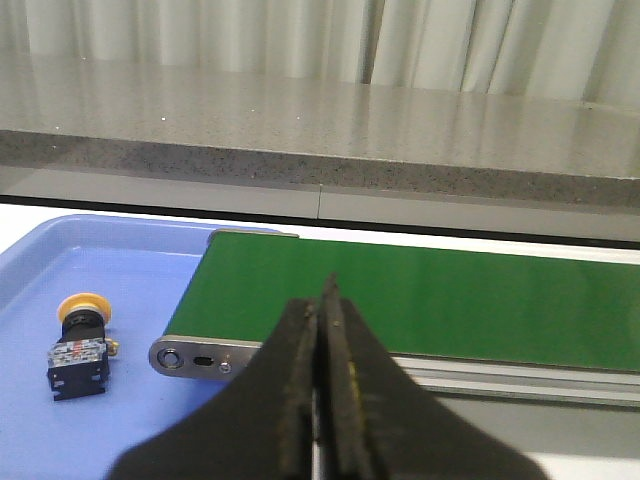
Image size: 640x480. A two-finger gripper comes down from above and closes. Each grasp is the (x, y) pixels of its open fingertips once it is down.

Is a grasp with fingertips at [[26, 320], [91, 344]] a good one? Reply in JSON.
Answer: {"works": false, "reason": "finger_hits_object"}

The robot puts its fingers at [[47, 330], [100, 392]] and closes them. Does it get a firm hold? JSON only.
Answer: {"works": true}

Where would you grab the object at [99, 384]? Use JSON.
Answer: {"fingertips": [[33, 395], [124, 321]]}

